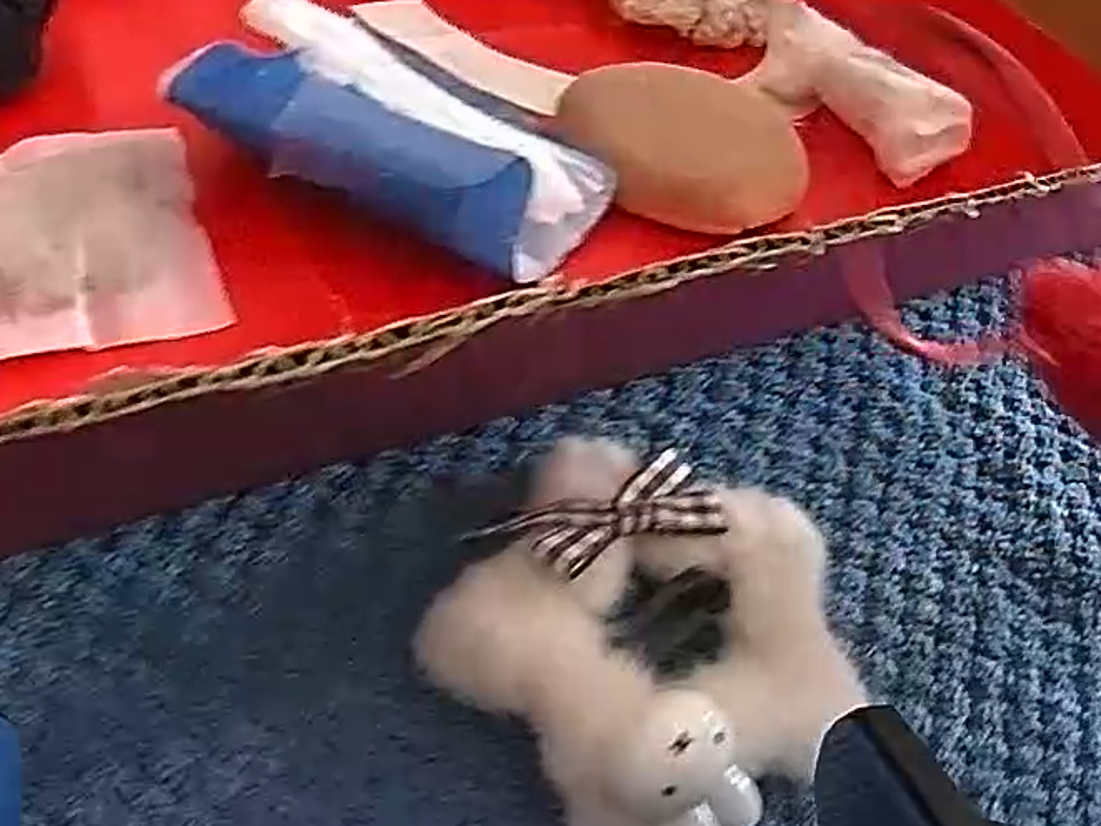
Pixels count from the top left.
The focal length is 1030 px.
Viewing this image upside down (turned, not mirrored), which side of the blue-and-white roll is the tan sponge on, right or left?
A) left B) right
A)
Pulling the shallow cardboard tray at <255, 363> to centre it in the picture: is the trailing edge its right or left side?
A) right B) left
B)
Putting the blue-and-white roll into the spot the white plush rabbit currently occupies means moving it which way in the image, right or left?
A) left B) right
B)
